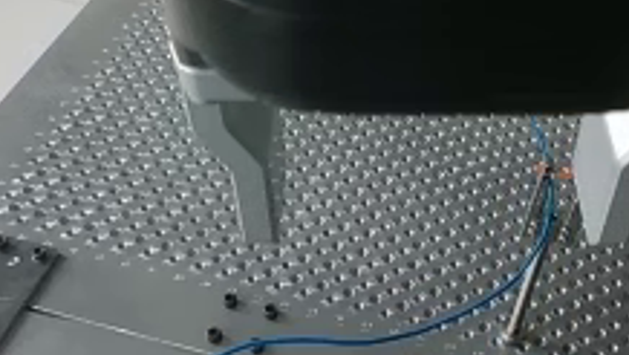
* **relative depth the surface at column 304, row 154 wrt the surface at column 618, row 301:** 3.9 in.
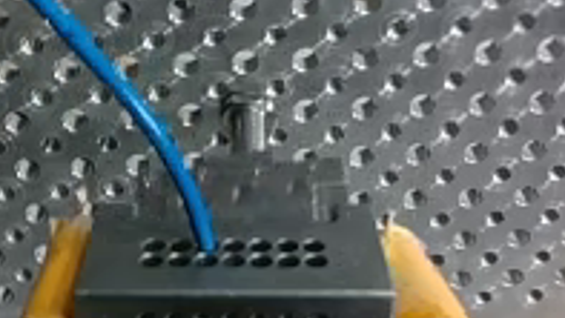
* **relative depth the surface at column 440, row 265 wrt the surface at column 368, row 10:** 2.5 in.
